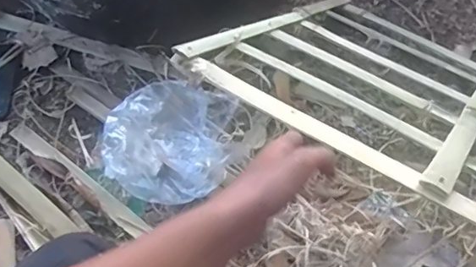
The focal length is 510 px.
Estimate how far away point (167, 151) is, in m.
0.708
